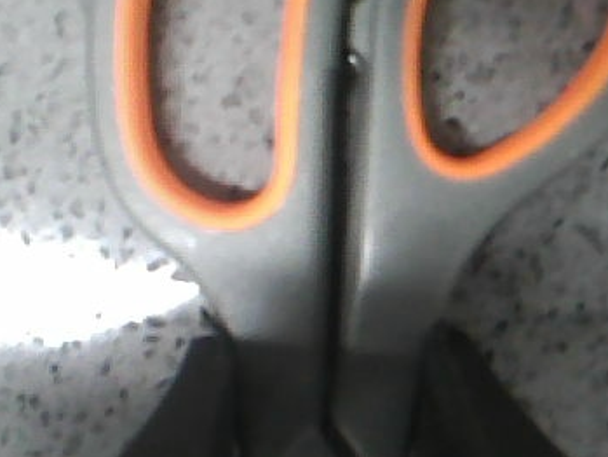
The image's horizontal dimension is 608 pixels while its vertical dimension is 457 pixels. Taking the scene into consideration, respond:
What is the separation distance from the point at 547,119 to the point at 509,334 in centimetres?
3.5

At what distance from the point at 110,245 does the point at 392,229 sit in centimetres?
4.5

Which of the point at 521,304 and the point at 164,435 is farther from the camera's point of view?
the point at 521,304

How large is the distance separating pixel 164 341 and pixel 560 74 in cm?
7.0

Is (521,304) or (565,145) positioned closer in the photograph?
(565,145)

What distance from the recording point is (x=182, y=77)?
0.12 m

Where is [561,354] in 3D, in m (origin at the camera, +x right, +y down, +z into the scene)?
(0.038, 0.019, 0.127)

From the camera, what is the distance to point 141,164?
0.374ft

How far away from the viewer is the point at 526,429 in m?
0.09

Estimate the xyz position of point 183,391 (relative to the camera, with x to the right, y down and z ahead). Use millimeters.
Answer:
(-14, 18, 99)

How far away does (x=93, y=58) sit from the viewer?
0.385 ft

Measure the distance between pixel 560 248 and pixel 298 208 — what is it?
1.67 inches

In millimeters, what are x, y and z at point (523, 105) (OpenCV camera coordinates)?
(31, -17, 119)

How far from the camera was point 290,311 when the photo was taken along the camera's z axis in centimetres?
10.9

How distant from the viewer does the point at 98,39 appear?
117 millimetres

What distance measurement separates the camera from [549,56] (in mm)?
119

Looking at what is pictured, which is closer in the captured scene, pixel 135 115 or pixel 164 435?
pixel 164 435

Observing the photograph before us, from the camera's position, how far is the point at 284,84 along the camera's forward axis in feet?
0.36

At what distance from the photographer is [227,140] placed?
0.406 feet

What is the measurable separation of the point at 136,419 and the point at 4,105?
0.05 meters

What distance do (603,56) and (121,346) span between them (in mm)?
80
